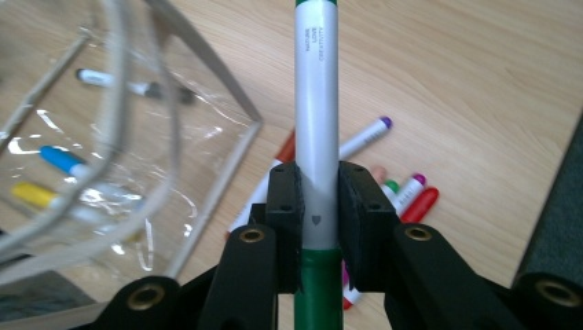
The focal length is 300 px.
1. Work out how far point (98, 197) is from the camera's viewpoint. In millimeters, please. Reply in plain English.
I'd estimate 298mm.
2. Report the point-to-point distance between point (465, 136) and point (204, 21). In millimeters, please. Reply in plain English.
Somewhere around 315mm.
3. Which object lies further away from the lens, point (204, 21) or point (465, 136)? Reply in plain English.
That's point (204, 21).
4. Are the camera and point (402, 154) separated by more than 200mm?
Yep.
